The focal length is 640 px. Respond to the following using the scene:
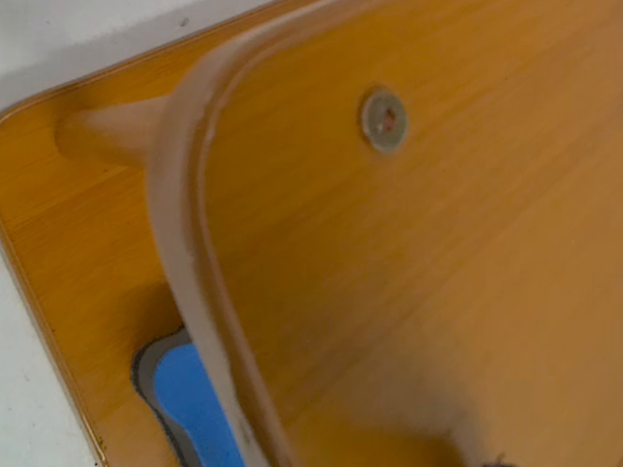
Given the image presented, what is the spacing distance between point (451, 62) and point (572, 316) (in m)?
0.050

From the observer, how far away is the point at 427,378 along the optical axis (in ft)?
0.308

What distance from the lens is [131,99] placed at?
0.673 ft

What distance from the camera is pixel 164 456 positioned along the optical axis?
0.223 meters

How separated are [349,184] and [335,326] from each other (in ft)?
0.055

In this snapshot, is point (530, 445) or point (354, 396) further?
point (530, 445)

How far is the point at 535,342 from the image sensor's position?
10.9 centimetres

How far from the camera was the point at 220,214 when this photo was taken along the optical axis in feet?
0.236

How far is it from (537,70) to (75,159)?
0.139 metres

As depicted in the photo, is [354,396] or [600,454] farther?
[600,454]

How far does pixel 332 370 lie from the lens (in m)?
0.084

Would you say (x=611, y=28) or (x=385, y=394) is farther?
(x=611, y=28)

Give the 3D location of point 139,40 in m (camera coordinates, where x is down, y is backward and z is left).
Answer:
(-0.062, -0.209, 0.058)

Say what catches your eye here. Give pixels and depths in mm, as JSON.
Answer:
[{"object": "top board", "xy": [582, 153], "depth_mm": 115}]

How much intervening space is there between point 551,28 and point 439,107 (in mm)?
31

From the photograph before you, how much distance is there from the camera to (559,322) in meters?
0.113

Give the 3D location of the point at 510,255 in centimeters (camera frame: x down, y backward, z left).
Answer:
(0.3, -10.4, -3.1)

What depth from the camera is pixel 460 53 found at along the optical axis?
9.3 cm
